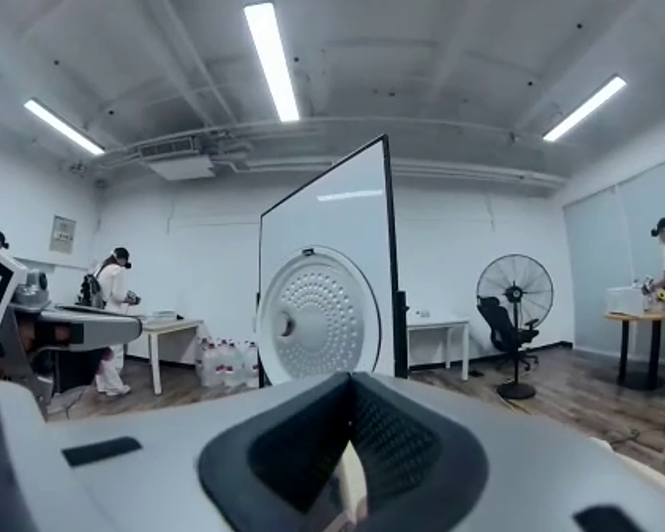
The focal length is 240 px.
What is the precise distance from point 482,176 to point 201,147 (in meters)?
3.896

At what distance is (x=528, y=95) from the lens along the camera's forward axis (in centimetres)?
221.8

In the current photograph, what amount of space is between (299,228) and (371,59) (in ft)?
8.175

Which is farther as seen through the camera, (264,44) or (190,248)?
(190,248)

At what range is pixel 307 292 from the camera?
402 mm

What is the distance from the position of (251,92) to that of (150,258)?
9.286ft

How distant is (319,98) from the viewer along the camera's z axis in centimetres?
276.6

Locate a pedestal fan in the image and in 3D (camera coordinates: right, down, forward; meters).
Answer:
[514, 292], at (1.798, 0.282, 1.983)

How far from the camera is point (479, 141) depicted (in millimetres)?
3046

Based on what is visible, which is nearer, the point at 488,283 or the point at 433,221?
the point at 488,283

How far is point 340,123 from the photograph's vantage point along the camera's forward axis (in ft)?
9.948

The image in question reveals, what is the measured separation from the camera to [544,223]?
3.049m

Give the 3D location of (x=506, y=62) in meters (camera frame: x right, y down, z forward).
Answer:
(2.047, -2.467, 1.861)

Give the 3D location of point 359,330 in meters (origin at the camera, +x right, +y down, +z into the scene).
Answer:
(0.037, 0.091, 0.325)

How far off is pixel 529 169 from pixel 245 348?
4996mm

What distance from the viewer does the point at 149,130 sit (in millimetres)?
2800

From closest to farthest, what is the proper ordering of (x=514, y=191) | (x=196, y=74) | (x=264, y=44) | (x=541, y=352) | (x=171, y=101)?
(x=264, y=44)
(x=196, y=74)
(x=171, y=101)
(x=541, y=352)
(x=514, y=191)

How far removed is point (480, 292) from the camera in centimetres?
227.0
